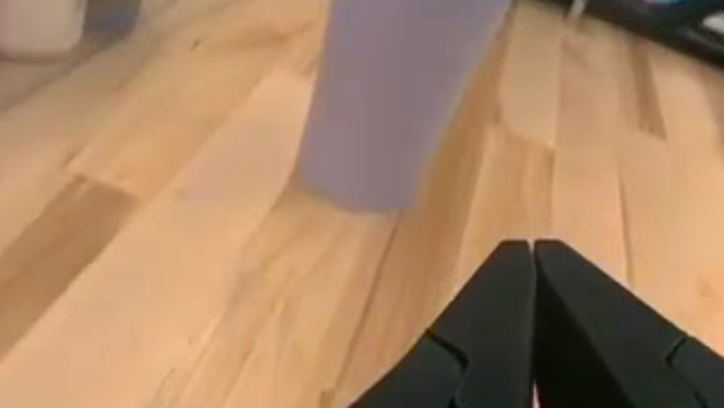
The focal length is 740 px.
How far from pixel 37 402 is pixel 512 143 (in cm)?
29.5

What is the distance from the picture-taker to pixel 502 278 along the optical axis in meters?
0.089

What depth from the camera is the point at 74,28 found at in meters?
0.373

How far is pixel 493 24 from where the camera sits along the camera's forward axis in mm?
310

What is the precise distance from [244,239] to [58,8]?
144 millimetres

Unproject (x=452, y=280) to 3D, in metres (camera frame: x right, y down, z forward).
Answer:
(0.041, 0.034, 0.335)

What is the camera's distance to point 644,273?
0.380m

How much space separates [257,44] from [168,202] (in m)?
0.162

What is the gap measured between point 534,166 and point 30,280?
10.64 inches

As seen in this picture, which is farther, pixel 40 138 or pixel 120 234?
pixel 40 138

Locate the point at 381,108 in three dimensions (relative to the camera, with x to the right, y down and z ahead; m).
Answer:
(0.009, -0.041, 0.323)

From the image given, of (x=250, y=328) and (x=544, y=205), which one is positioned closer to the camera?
(x=250, y=328)

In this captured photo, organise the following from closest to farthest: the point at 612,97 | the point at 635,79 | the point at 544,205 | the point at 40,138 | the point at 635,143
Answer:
the point at 40,138 < the point at 544,205 < the point at 635,143 < the point at 612,97 < the point at 635,79

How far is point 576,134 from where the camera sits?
0.483 meters

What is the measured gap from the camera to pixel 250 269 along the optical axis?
1.016 ft

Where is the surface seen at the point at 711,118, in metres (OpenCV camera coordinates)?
(0.290, -0.070, 0.578)

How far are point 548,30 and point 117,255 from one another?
17.60 inches

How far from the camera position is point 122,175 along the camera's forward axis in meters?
0.332

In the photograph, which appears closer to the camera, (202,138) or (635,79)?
(202,138)

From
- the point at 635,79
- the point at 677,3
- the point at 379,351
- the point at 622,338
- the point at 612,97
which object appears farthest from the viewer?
the point at 677,3

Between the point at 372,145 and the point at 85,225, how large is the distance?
0.388 ft

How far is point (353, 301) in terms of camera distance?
310 mm

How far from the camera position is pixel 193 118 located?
1.240 ft
